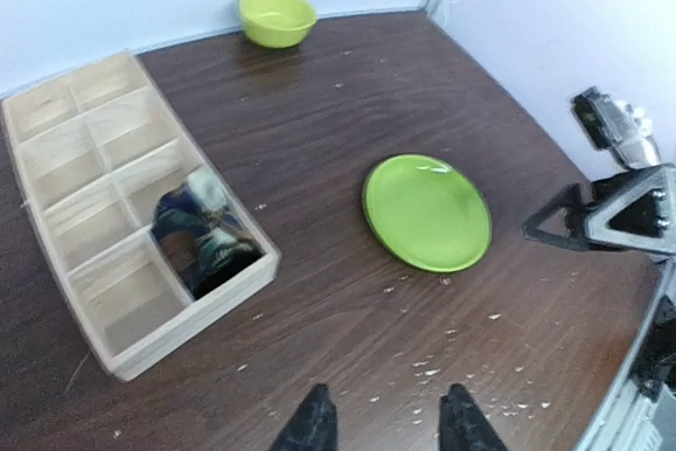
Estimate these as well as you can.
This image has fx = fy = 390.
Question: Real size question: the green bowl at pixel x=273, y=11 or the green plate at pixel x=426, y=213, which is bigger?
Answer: the green plate

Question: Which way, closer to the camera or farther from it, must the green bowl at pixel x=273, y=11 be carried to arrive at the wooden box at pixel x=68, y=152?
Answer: closer

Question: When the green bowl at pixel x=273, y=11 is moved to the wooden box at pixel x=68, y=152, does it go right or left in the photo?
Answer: left

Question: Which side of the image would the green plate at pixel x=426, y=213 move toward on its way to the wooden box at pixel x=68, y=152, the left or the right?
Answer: left

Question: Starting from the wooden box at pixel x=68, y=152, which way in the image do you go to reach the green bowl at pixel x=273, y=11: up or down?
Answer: up

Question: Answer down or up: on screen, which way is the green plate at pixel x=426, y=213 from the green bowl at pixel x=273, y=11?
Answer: down

